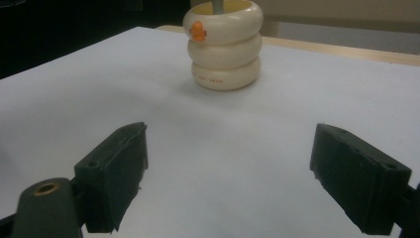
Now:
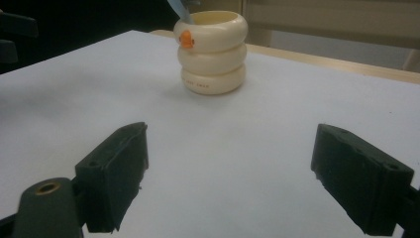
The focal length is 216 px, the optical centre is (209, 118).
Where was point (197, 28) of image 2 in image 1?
[209, 18]
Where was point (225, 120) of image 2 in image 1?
[241, 118]
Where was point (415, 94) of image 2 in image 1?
out of view
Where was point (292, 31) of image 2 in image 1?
[301, 22]
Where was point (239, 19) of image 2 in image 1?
[253, 7]
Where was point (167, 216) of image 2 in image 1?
[184, 227]
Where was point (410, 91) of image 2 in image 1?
out of view
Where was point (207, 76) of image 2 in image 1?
[220, 71]
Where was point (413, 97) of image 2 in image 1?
out of view
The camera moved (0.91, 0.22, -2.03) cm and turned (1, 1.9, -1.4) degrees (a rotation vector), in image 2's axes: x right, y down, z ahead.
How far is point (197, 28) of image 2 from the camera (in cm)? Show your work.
In image 1: (209, 18)
Lens distortion: small
With the camera's turn undone = (209, 18) rotated by (-1, -1.9, 1.4) degrees = (204, 22)
Shift in x = 204 − 197 = 7 px, too small to triangulate
Estimated depth ≈ 26.7 cm
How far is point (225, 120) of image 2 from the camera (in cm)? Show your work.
In image 1: (241, 118)
Lens distortion: small
With the camera's turn undone = (241, 118) rotated by (-1, -1.9, 1.4) degrees = (234, 122)
Shift in x = 234 − 225 = 9 px, too small to triangulate
Estimated depth ≈ 27.8 cm
